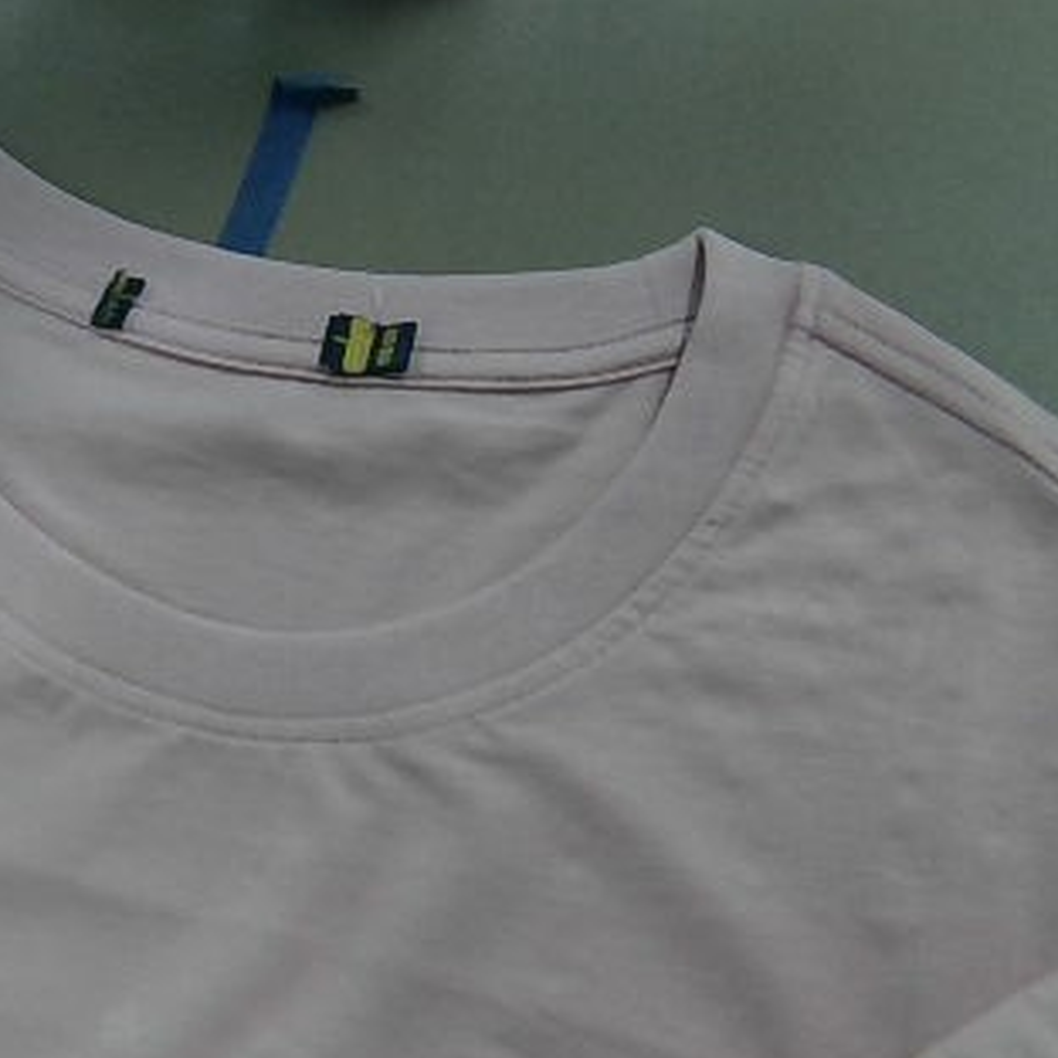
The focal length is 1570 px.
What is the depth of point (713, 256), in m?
0.289
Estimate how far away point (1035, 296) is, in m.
0.279
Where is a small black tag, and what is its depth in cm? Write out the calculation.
Pixel: (361, 347)
Endpoints: (323, 345), (412, 345)
Span in pixels = 412 - 323 = 89 px
True span ~ 1.7 cm
Depth = focal length * true span / span in pixels = 1570 * 1.7 / 89 = 30.0 cm
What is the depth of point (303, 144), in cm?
31.2
